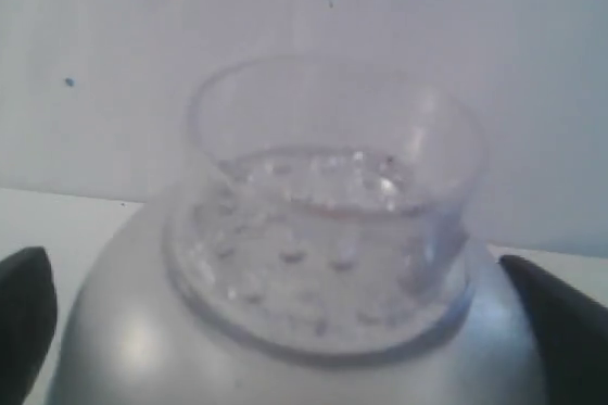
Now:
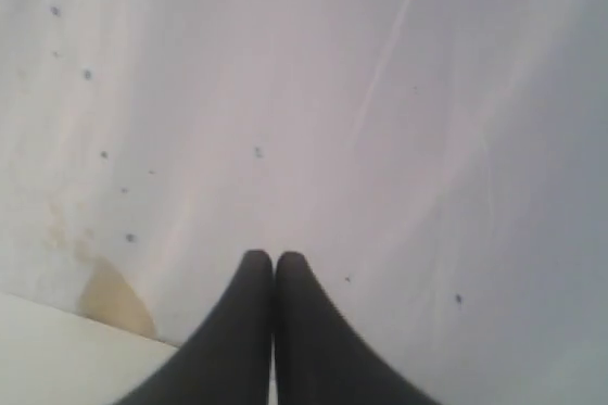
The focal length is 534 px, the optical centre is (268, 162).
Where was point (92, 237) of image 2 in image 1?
out of view
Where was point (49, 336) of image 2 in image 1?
out of view
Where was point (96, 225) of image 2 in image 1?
out of view
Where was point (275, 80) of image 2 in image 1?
out of view
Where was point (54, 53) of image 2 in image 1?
out of view
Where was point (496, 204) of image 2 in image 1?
out of view
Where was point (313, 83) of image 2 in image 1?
out of view
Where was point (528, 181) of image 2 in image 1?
out of view
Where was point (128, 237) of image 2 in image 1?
out of view
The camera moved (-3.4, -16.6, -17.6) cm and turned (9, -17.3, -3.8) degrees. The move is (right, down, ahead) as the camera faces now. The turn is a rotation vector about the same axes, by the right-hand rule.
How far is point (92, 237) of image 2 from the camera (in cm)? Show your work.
In image 1: out of view, so can't triangulate
Estimated depth ≈ 61.1 cm
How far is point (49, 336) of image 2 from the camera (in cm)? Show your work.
In image 1: out of view, so can't triangulate
Estimated depth ≈ 65.0 cm
